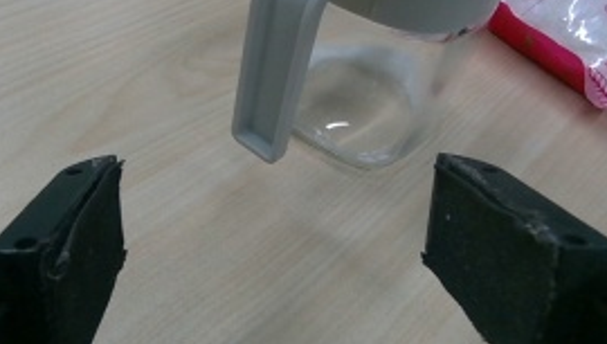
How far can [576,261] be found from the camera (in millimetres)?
71

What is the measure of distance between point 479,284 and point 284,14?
91 millimetres

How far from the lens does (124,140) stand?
197mm

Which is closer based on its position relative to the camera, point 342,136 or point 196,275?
point 196,275

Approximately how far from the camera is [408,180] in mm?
210

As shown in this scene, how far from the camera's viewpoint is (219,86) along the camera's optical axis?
0.230 meters

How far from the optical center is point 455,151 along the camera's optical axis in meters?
0.227

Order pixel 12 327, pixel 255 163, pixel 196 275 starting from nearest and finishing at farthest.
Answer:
pixel 12 327 < pixel 196 275 < pixel 255 163

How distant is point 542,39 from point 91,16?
0.238 m

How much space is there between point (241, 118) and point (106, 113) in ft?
0.244

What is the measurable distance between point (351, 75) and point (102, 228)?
0.188 m

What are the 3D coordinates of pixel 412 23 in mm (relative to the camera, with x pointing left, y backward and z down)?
(-34, -157, -47)

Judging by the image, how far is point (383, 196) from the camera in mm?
202

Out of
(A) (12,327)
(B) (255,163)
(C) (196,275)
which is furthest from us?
(B) (255,163)

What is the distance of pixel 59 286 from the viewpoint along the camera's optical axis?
0.065m

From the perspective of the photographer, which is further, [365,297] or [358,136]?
[358,136]

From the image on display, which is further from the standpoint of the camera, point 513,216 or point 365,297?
point 365,297

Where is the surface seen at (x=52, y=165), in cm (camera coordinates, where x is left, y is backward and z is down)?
(9.9, -18.2, -0.2)

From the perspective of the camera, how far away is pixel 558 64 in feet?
0.868

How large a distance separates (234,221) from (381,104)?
100 millimetres

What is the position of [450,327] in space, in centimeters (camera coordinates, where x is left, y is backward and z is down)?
(-4.7, -16.9, 5.0)

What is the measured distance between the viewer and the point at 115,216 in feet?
0.304

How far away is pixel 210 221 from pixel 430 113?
0.404 feet
